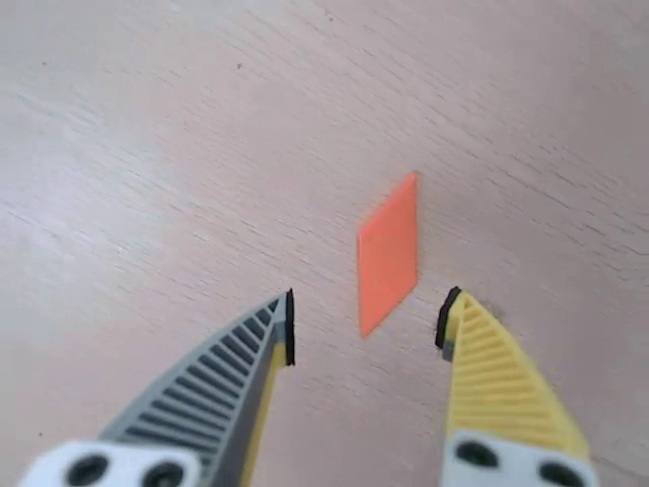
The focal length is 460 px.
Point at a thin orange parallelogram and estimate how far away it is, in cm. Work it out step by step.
Pixel: (387, 255)
Opposite edges: (357, 254), (418, 254)
Size in pixels = 418 - 357 = 61 px
True size: about 2.6 cm
Depth = focal length * true size / size in pixels = 460 * 2.6 / 61 = 19.6 cm
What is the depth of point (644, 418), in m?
0.221
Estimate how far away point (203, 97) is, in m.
0.183
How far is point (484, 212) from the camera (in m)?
0.195
